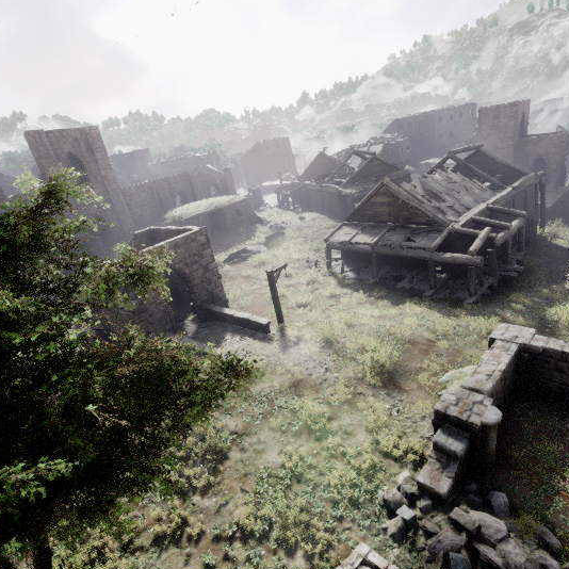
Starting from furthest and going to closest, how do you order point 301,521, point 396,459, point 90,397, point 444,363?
1. point 444,363
2. point 396,459
3. point 301,521
4. point 90,397

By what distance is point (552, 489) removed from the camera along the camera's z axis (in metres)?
9.28

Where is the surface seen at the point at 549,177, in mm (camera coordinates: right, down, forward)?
(34800, -14026, 44441)

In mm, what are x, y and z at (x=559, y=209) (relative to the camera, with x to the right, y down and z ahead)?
(28096, -7627, 34384)

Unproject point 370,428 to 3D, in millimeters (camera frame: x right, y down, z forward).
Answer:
(3047, 5143, 11923)

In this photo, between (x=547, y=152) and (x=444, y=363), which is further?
(x=547, y=152)

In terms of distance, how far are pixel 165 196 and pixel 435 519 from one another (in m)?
39.4

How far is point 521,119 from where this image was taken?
45.0 meters

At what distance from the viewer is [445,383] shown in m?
13.8

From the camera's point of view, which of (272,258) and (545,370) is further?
(272,258)

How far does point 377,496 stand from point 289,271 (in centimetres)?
2064

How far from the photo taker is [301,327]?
61.6 feet

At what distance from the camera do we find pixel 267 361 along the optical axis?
50.5 ft

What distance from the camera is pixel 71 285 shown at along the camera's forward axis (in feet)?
26.0

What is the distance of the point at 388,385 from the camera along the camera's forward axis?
550 inches

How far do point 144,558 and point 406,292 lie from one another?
1920 centimetres

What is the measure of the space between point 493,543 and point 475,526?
1.57 ft

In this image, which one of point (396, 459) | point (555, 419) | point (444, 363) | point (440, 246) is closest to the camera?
point (396, 459)

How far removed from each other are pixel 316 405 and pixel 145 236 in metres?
16.8

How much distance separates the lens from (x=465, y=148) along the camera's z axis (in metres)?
29.5

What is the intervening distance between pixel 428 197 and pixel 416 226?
227 cm

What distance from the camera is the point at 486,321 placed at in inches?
647

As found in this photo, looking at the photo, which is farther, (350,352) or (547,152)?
(547,152)
